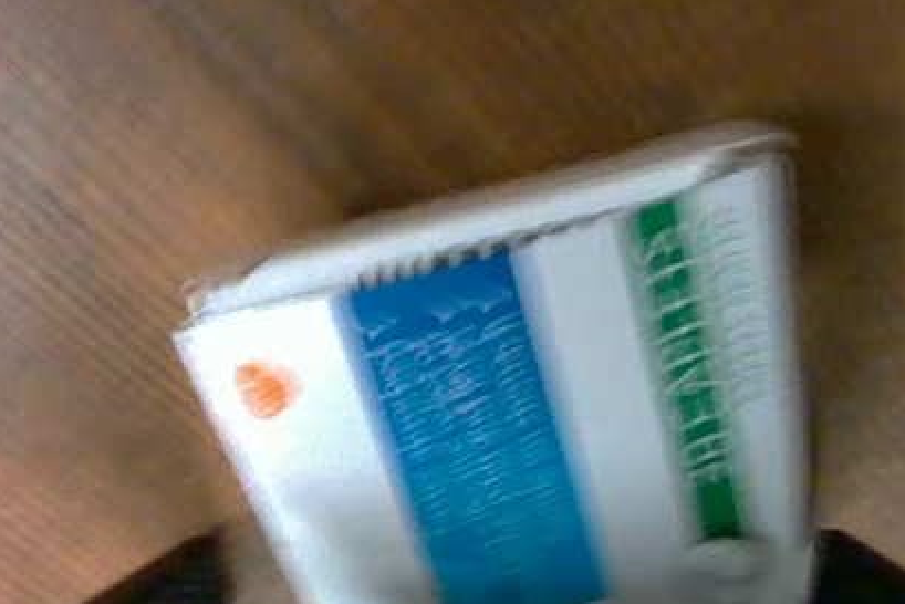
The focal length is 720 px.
On the wrist cam picture, the white toothpaste box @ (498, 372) is away from where the fingers aim, vertically, by 4.4 cm up.
